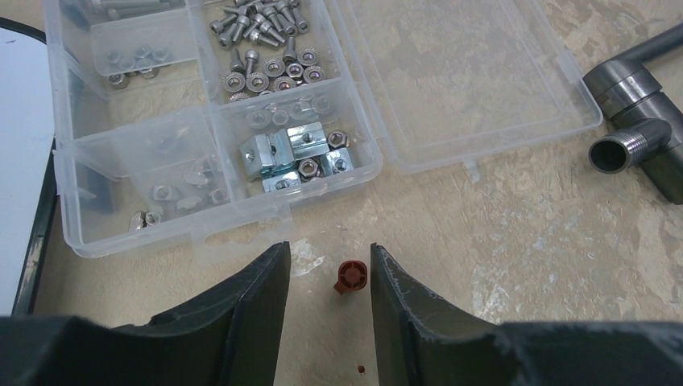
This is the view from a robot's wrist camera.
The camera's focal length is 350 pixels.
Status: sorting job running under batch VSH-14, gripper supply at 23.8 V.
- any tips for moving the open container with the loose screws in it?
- Keep it level and move it slowly so the loose parts don't spill or mix between sections.
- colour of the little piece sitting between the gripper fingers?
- It's a dark brownish red.
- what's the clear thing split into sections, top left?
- It's a plastic compartment box holding small metal hardware.
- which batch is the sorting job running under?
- The sorting job is running under batch VSH-14.
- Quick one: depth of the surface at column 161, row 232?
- Roughly 14.5 cm from the viewpoint.
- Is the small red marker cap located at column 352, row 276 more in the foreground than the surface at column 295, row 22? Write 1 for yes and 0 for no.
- 1
